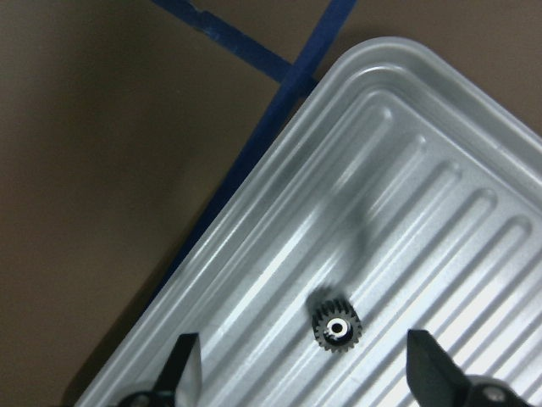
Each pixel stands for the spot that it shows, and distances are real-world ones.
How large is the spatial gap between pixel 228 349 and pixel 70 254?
9.0 cm

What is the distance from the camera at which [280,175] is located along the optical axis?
0.18m

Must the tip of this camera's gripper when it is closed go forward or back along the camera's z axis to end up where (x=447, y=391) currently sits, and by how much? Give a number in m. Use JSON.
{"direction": "back", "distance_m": 0.046}

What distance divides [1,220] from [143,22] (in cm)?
11.8

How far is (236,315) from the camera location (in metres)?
0.19

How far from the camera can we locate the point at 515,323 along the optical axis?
179 millimetres

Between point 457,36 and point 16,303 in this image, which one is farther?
point 16,303

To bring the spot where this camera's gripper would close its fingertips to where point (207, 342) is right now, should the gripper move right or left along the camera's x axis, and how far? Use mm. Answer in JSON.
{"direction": "left", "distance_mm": 44}

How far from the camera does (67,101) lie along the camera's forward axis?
0.18 metres

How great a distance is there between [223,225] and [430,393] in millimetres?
101

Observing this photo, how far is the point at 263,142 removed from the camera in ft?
0.59

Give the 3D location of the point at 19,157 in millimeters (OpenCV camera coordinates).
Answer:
(-123, -21, 187)

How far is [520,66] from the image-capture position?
0.17m

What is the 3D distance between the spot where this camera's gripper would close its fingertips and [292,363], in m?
0.03

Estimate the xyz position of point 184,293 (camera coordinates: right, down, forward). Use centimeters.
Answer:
(-4.3, 4.3, 18.3)

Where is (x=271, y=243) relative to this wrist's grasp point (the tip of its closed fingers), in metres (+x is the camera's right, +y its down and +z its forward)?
(-0.013, -0.040, 0.022)

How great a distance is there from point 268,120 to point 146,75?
60 millimetres

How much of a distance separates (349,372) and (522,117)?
140 mm

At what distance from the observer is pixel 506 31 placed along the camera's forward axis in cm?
16.8

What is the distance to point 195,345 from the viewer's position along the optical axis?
0.14 meters

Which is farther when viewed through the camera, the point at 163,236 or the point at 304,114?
the point at 163,236

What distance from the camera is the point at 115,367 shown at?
0.18 m

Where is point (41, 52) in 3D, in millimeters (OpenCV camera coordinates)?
(-109, -69, 182)

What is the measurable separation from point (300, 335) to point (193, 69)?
0.435 ft
